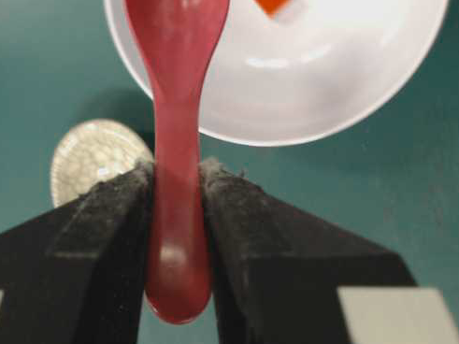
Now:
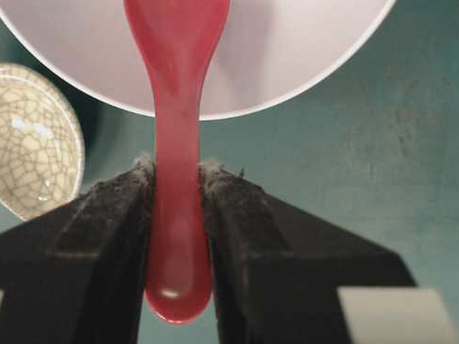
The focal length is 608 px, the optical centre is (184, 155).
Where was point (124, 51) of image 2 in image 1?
[208, 102]
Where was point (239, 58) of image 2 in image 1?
[300, 111]
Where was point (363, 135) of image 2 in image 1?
[400, 205]
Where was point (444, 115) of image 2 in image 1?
out of view
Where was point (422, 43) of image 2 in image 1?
[447, 125]
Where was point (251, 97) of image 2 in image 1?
[310, 131]
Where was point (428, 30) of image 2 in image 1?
[451, 114]
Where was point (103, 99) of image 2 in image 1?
hidden
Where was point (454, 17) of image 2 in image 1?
out of view
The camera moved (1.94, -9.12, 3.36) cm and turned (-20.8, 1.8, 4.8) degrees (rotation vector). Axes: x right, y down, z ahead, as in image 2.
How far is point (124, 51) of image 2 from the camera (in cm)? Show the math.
Match in image 1: (208, 102)
Lens distortion: small
Corrected for the turn = (208, 102) rotated by (20.8, -1.8, -4.8) degrees = (175, -140)
Parallax in y = -140 - 51 = -191 px
Pixels from centre = -140 - 155 = -295 px
Depth = (focal length * move down - pixels from centre * move ahead) / parallax = (608 * (-9.12) - (-295) * 3.36) / (-191) = (-5544.96 - (-991.2)) / (-191) = -4553.76 / (-191) = 23.8 cm
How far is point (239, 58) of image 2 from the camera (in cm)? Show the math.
Match in image 1: (300, 111)
Lens distortion: small
Corrected for the turn = (300, 111) rotated by (20.8, -1.8, -4.8) degrees = (277, -137)
Parallax in y = -137 - 58 = -195 px
Pixels from centre = -137 - 155 = -292 px
Depth = (focal length * move down - pixels from centre * move ahead) / parallax = (608 * (-9.12) - (-292) * 3.36) / (-195) = (-5544.96 - (-981.12)) / (-195) = -4563.84 / (-195) = 23.4 cm
